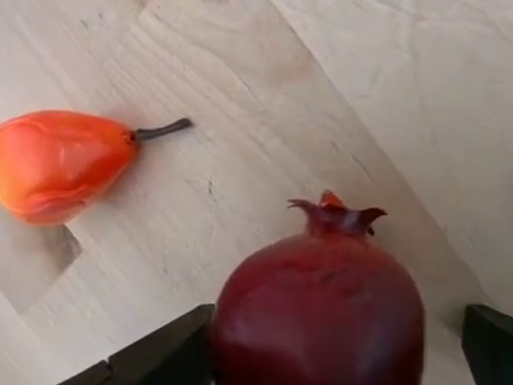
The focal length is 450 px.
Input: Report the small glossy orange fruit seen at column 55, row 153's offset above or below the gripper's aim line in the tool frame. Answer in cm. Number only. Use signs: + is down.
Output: -4.0
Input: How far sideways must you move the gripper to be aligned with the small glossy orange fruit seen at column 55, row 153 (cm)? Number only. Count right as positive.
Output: -6.7
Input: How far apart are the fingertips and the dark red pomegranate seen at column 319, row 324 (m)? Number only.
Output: 0.031
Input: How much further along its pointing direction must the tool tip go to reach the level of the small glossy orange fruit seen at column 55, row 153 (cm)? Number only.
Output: 0.8
